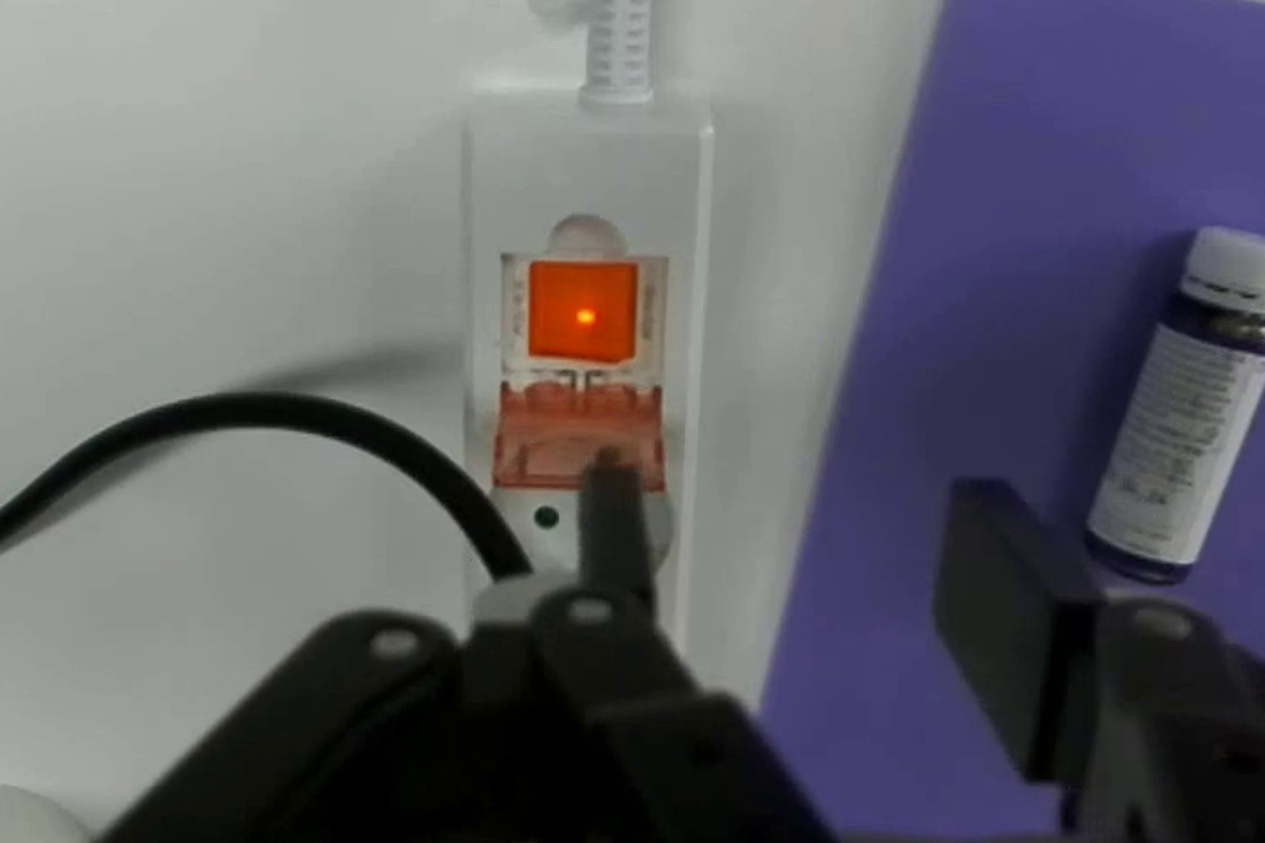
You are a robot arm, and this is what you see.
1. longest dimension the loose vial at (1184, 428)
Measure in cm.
7.9 cm
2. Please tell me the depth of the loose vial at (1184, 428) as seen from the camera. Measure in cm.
28.5 cm
